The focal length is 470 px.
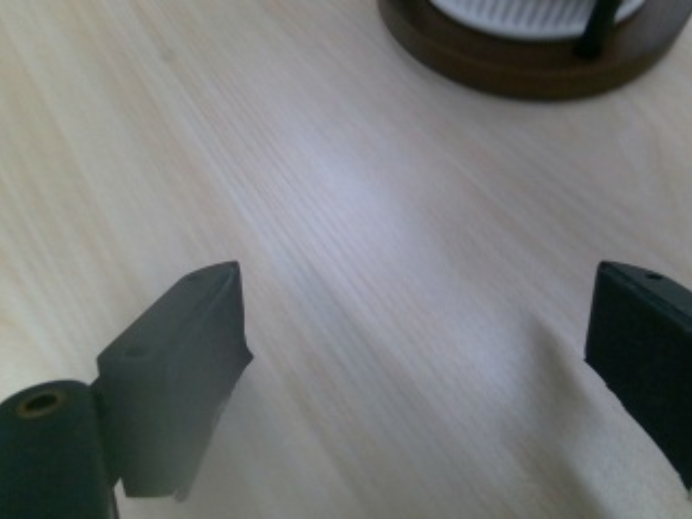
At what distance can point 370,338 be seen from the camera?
117 millimetres

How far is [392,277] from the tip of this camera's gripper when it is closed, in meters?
0.012

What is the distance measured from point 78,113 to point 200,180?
0.171 ft

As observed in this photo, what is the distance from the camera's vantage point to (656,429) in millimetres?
73

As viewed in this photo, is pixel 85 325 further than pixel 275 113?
No

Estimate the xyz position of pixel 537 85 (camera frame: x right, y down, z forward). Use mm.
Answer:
(58, -53, 138)

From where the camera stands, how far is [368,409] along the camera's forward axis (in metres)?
0.110

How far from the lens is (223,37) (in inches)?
6.59

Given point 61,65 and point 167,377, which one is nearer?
point 167,377

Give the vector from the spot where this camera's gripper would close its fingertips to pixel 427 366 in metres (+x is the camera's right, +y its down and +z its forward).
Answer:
(0.004, 0.020, 0.001)

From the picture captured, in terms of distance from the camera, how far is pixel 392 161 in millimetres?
139

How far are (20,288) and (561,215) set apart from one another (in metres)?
0.149

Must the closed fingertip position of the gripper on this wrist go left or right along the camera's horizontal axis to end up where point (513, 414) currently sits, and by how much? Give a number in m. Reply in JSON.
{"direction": "right", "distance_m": 0.023}

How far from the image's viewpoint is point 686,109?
0.139m

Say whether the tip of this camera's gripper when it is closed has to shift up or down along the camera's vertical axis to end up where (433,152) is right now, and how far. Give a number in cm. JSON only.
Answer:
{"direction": "up", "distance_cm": 3.8}

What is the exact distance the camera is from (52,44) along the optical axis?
0.564 feet

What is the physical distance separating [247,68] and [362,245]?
0.256 ft

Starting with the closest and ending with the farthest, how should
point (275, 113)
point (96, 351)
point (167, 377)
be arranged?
1. point (167, 377)
2. point (96, 351)
3. point (275, 113)

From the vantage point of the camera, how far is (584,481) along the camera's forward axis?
99 millimetres

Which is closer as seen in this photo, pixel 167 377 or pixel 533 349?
pixel 167 377

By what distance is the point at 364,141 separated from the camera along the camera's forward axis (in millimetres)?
143

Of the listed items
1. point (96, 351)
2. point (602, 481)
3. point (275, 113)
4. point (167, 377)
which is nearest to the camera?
point (167, 377)

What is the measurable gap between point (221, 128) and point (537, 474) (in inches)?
5.10

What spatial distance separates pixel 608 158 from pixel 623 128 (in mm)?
13

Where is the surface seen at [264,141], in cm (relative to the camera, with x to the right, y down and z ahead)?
(-2.5, -3.6, 14.6)

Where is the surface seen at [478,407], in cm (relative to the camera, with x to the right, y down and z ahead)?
(3.1, 3.5, 10.8)

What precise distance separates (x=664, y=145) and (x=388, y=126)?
83 mm
